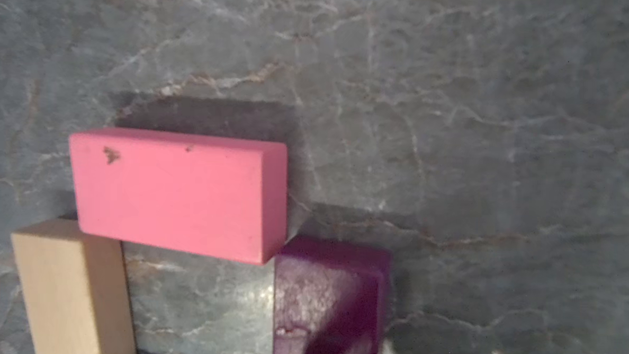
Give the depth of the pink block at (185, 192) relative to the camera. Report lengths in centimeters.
9.4 cm

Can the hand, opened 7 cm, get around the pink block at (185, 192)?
Yes

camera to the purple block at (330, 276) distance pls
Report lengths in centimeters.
8.7 cm

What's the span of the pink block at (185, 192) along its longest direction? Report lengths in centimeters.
6.2 cm

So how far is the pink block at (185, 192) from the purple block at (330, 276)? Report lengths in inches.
1.7 in

